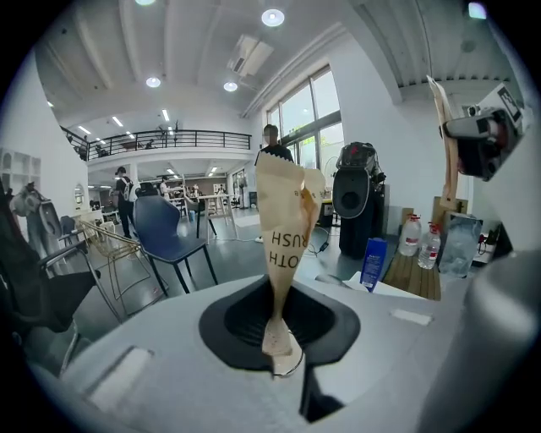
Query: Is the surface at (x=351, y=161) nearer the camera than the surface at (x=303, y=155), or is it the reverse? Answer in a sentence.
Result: The surface at (x=351, y=161) is closer.
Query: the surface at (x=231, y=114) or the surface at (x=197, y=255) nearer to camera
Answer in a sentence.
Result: The surface at (x=197, y=255) is in front.
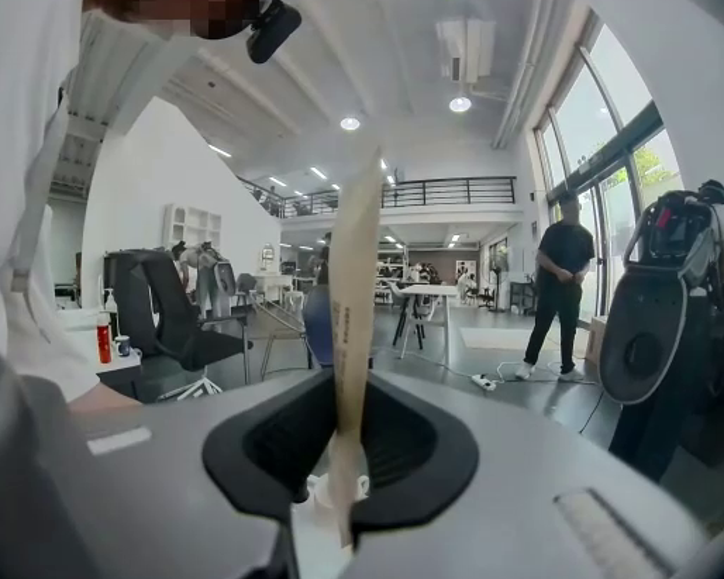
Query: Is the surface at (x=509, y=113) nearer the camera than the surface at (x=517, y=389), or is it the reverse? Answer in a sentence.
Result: The surface at (x=517, y=389) is closer.
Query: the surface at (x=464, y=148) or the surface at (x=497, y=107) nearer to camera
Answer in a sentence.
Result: The surface at (x=497, y=107) is in front.
